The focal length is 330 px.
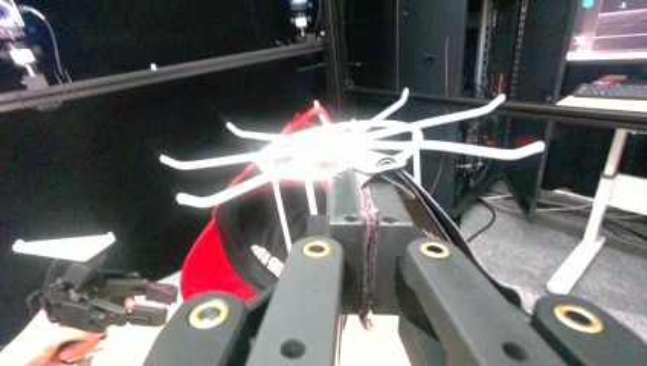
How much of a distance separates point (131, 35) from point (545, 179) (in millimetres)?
2197

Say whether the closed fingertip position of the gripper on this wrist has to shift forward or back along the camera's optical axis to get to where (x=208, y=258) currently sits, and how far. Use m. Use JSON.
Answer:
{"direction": "forward", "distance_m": 0.272}

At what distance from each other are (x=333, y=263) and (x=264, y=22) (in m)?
1.44

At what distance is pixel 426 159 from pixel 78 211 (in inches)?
58.19

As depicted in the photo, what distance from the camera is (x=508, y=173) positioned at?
1.96 metres

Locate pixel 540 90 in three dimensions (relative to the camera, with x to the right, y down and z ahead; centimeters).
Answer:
(94.4, -39.8, 142.6)

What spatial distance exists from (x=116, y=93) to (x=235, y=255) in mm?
926

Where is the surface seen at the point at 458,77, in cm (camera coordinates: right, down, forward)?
(56.0, -43.7, 136.5)

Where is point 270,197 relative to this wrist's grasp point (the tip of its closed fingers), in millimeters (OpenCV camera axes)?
(-73, 12, 295)

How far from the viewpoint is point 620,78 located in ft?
4.14

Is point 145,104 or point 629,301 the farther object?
point 629,301

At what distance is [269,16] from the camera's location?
133.3 centimetres

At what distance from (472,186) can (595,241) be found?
1.971 feet

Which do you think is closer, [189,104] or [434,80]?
[189,104]

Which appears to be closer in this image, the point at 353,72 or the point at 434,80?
the point at 434,80

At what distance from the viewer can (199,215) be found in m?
1.34

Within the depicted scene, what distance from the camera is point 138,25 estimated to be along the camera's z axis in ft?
3.43

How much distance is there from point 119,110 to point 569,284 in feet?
5.83

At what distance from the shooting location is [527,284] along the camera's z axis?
1375 mm

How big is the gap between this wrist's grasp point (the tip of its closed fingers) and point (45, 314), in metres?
0.45

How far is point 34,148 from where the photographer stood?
949 millimetres

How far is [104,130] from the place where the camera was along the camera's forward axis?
1.05 m

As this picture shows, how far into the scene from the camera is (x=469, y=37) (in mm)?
1807

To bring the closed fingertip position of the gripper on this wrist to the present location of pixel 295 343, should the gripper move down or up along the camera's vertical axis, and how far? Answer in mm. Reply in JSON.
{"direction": "down", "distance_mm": 18}

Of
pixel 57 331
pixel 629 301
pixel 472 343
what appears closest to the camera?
pixel 472 343

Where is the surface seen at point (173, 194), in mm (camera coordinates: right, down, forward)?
(-565, 45, 1249)

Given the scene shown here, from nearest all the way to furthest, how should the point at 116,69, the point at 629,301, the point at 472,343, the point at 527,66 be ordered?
the point at 472,343 < the point at 116,69 < the point at 629,301 < the point at 527,66
